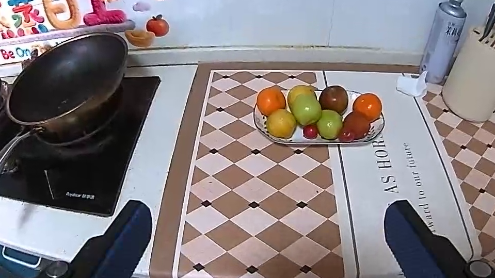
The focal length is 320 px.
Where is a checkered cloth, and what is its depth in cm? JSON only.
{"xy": [258, 250], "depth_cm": 47.3}
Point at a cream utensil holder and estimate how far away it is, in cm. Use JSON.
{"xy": [476, 82], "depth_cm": 61.2}
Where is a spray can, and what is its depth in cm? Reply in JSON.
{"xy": [448, 24], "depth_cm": 66.1}
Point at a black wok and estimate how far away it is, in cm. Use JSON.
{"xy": [61, 96], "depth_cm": 64.5}
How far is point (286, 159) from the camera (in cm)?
60.7
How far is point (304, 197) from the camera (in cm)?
54.5
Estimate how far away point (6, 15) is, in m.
0.688
